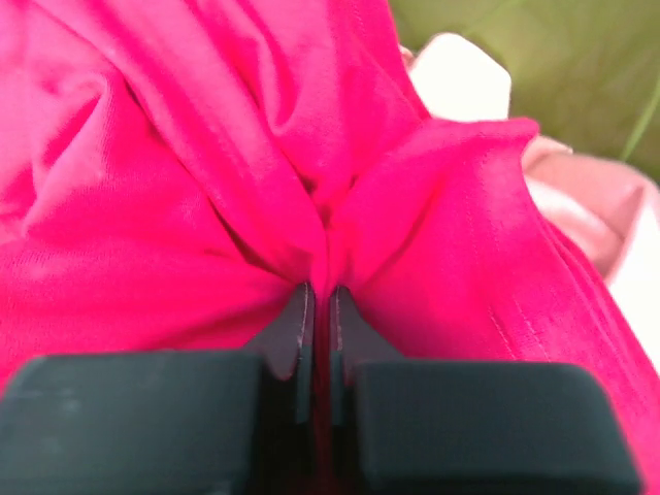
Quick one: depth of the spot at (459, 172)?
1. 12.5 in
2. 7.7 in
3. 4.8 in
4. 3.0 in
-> 3
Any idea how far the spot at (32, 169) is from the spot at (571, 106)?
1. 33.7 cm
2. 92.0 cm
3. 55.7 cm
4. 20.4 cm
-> 4
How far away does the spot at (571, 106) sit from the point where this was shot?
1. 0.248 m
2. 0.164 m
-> 2
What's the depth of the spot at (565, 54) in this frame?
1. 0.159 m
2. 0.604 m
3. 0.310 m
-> 1
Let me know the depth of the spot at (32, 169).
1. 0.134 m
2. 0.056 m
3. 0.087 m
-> 1
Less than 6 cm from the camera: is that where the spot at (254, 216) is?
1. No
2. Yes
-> 1
